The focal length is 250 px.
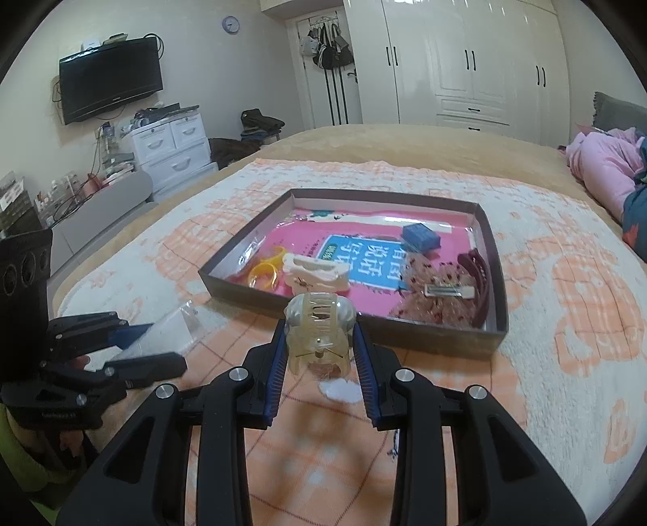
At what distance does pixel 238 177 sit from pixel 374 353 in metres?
0.673

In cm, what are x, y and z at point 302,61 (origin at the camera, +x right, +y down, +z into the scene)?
(-24.8, -272.1, 247.1)

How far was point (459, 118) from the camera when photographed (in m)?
1.862

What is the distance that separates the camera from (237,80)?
1.853m

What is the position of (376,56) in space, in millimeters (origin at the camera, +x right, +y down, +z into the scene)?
(555, -2097, 1782)

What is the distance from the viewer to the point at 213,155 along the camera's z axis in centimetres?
151.5

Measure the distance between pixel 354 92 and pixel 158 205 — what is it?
2.892 metres

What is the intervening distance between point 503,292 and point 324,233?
239 mm

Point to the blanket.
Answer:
(566, 324)

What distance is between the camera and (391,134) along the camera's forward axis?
1.020 meters

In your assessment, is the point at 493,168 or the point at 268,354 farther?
the point at 493,168

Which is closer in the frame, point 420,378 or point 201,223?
point 420,378

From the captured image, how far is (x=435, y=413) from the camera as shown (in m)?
0.057

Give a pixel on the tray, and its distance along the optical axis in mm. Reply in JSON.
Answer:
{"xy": [445, 344], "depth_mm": 166}

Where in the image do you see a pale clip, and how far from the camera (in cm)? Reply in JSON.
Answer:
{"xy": [320, 328], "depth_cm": 11.0}

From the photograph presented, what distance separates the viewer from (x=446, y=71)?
1.605 metres

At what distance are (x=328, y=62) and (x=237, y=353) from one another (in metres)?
3.359

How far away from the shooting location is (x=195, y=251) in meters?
0.357

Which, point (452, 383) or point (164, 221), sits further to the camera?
point (164, 221)

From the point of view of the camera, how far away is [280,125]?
6.949ft
